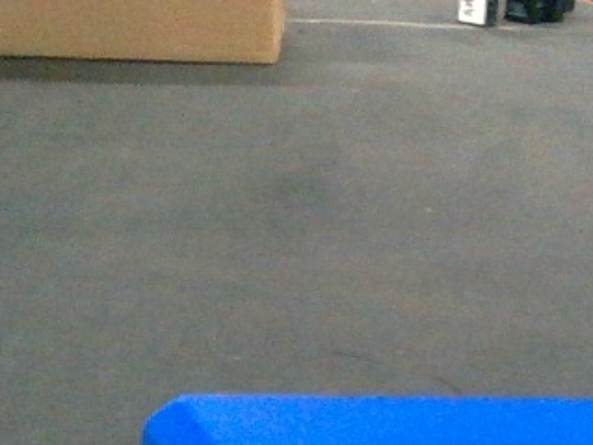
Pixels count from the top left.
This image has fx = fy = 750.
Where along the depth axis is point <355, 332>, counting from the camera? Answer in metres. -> 0.515 m.
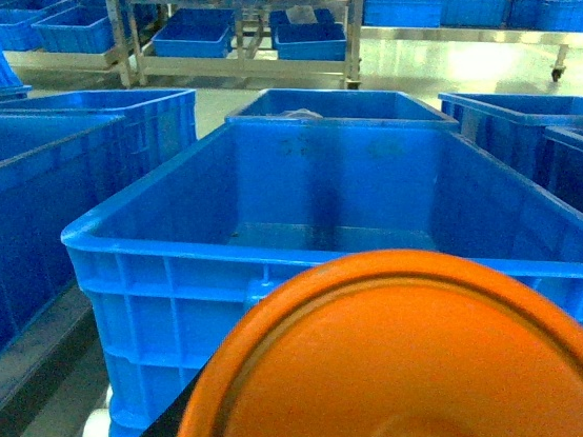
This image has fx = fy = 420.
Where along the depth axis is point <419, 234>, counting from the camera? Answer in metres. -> 0.634 m.
